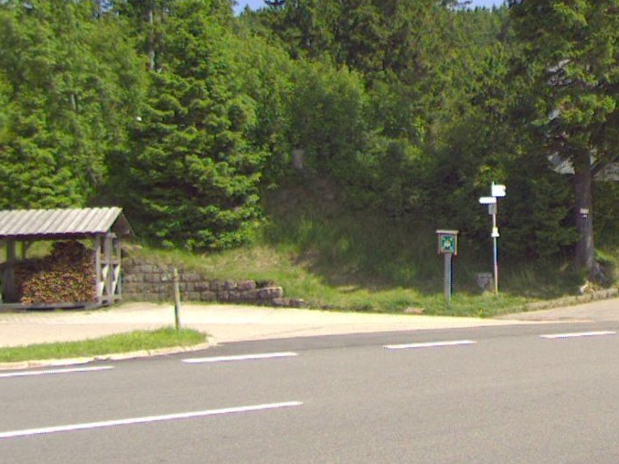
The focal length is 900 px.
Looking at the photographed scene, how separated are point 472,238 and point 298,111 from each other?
7.89 metres

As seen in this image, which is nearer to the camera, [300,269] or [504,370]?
[504,370]

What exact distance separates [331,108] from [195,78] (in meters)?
5.12

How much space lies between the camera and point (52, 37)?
3223 centimetres

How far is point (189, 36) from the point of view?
31.0 meters

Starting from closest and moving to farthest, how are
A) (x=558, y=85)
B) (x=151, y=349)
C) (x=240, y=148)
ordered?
(x=151, y=349) < (x=558, y=85) < (x=240, y=148)

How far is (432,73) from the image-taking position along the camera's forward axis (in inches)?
2698

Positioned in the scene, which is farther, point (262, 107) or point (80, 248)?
point (262, 107)

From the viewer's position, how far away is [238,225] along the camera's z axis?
30.4 metres

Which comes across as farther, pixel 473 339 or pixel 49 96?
pixel 49 96

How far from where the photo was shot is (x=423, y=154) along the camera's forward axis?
107ft

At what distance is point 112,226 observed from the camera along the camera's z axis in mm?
28893

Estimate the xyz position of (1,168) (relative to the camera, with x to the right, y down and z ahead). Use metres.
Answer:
(-9.94, -1.99, 31.11)

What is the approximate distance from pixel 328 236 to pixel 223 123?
191 inches

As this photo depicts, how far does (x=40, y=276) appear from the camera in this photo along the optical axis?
89.5 feet

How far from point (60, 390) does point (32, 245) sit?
22818mm

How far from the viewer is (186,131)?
29358 millimetres

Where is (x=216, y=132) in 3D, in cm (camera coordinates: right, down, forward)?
(-292, -308, 2978)

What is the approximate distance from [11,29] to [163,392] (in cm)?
2630

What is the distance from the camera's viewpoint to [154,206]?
3006 centimetres

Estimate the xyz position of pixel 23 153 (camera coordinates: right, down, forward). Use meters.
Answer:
(-9.19, -2.43, 30.89)

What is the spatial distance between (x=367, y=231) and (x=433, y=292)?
5.20 m

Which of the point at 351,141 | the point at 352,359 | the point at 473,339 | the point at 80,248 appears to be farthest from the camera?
the point at 351,141
